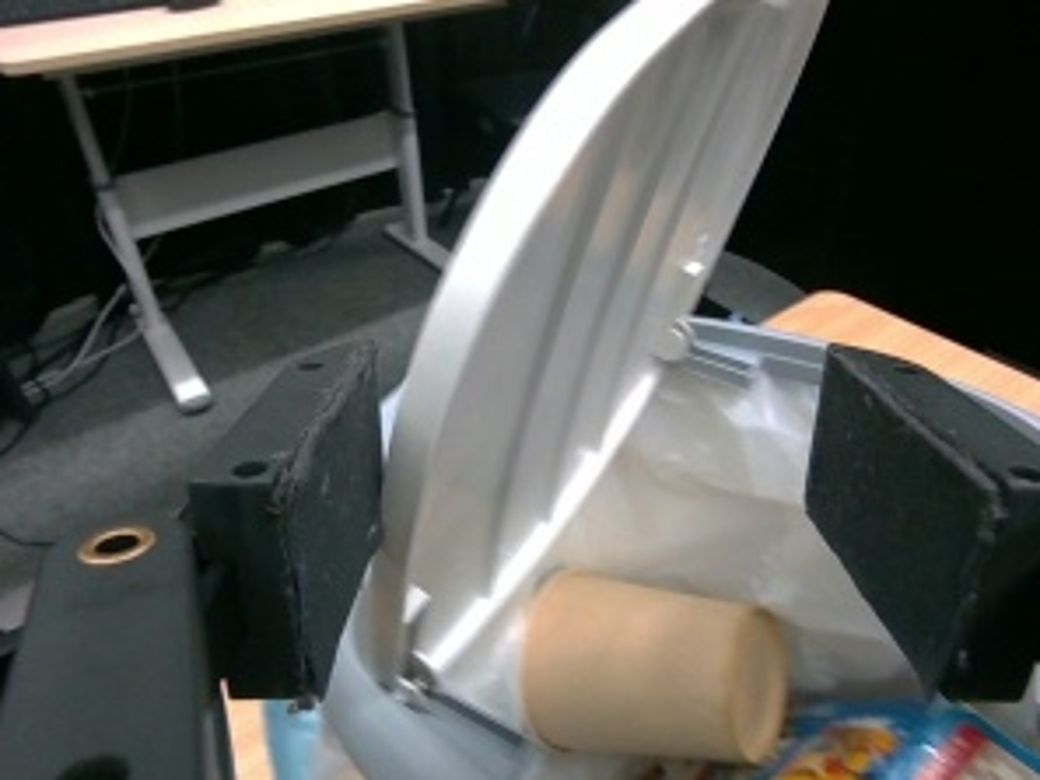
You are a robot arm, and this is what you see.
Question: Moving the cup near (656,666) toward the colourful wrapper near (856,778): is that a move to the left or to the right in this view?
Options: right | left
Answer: right

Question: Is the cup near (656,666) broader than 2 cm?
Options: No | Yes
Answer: Yes

